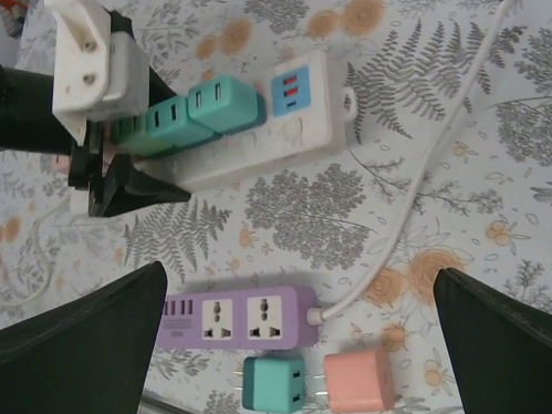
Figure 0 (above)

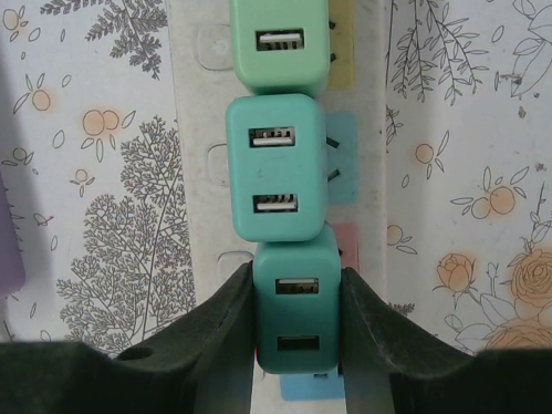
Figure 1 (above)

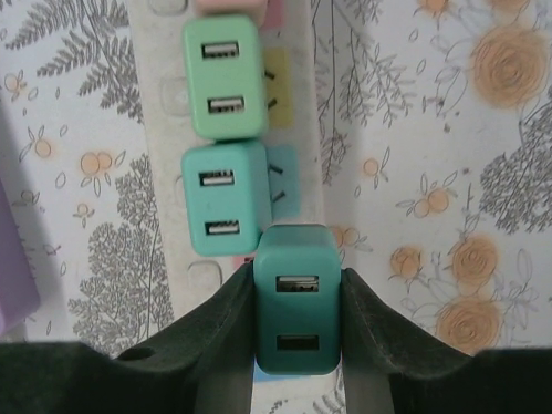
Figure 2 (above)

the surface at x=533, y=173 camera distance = 231 mm
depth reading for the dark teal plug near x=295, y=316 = 125 mm
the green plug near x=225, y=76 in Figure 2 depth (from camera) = 149 mm
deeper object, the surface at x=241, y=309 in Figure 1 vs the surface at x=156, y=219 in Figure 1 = the surface at x=156, y=219 in Figure 1
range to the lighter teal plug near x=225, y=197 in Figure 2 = 156 mm
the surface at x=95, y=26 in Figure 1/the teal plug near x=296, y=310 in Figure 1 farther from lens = the surface at x=95, y=26 in Figure 1
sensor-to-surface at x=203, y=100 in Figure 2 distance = 151 mm
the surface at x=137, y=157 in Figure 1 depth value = 199 mm
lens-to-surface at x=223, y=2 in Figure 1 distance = 155 mm
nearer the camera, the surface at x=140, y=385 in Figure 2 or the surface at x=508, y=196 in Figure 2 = the surface at x=140, y=385 in Figure 2
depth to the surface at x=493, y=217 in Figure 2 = 236 mm
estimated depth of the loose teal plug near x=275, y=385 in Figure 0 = 334 mm
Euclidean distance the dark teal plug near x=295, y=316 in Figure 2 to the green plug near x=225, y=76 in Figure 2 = 83 mm
